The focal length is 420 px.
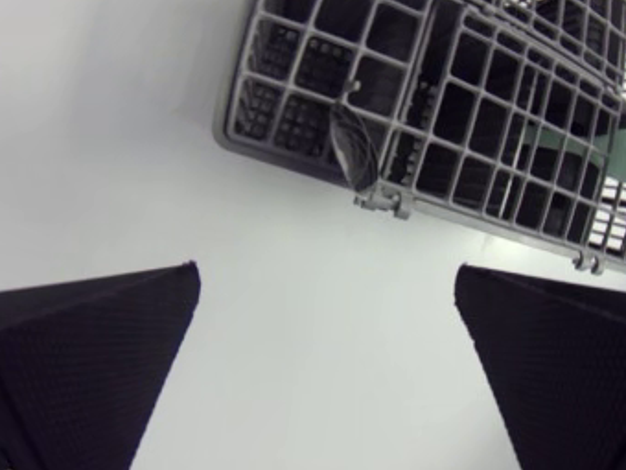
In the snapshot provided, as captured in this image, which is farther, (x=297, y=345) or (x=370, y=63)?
(x=297, y=345)

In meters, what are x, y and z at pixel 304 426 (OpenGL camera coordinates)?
(-0.007, -0.140, -0.281)

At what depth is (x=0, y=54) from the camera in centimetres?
20.1

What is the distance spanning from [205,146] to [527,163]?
17.3 cm

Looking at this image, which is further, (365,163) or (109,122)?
(109,122)

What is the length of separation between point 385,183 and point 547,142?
2.85 inches

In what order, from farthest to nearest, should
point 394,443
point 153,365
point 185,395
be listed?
point 394,443
point 185,395
point 153,365

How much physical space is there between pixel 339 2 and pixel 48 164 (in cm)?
20.5

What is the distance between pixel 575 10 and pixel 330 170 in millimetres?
131

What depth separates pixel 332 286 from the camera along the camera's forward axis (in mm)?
262

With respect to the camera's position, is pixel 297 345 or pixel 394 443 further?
pixel 394 443

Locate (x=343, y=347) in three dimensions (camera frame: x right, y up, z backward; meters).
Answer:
(0.020, -0.075, -0.271)

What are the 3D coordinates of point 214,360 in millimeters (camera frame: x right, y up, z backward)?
(-64, -83, -261)

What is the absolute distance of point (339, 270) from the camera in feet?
0.85

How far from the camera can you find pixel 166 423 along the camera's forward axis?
0.873 ft

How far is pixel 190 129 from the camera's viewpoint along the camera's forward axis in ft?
0.76

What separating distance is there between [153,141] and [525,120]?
19.7 centimetres

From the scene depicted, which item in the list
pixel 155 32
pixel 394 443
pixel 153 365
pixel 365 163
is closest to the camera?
pixel 153 365

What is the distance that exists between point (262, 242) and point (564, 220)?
16.7 cm

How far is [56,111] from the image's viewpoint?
21.6 centimetres

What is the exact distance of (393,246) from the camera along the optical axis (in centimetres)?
26.2

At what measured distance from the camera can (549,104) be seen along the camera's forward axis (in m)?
0.14

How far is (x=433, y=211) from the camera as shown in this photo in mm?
135
